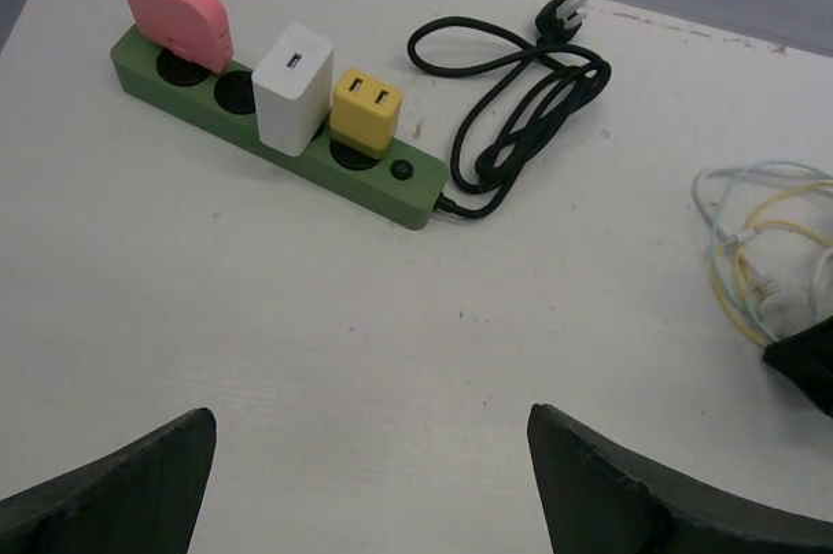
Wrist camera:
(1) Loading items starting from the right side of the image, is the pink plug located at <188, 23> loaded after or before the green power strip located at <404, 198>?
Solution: after
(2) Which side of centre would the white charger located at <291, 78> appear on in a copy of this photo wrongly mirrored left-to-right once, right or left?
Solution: right
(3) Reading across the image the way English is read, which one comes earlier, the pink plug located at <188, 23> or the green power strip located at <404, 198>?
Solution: the pink plug
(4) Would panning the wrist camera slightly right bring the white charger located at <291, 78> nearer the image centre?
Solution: no
